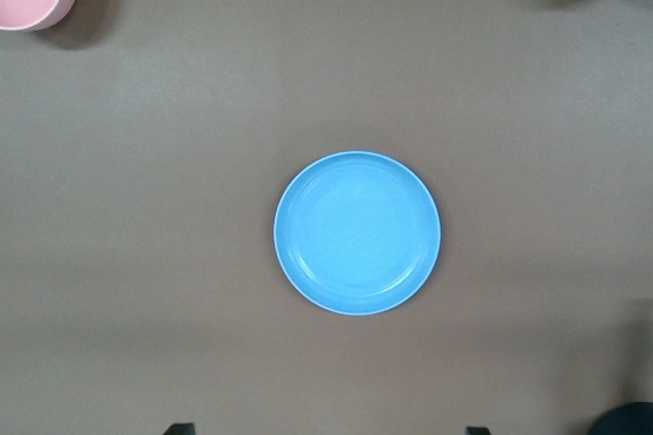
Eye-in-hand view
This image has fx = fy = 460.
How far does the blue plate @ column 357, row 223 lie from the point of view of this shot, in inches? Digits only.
22.2

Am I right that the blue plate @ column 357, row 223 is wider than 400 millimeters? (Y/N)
N

